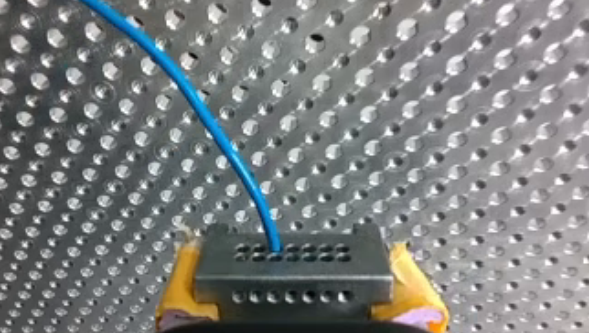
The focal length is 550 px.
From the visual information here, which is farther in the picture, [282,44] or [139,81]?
[139,81]

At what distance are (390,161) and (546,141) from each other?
0.240 feet

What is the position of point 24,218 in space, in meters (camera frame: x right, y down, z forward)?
(-0.169, 0.033, 0.341)

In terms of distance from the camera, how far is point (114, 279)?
1.213 ft

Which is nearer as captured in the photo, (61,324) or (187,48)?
(187,48)

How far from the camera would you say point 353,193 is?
300 millimetres

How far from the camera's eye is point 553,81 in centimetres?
24.8

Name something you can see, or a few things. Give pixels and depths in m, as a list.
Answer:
- grey connector (295,268): 0.123 m

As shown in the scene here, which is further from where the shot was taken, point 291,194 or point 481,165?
point 291,194

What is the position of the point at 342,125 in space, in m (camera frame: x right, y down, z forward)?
(0.024, -0.020, 0.274)

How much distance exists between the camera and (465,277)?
1.088 ft

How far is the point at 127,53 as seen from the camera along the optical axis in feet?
0.864

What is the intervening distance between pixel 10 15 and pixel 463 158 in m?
0.227

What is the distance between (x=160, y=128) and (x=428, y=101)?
136mm

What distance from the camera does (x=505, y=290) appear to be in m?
0.334

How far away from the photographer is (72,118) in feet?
0.947

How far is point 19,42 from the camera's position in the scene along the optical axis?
26.6 cm

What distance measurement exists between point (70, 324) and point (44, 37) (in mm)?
239
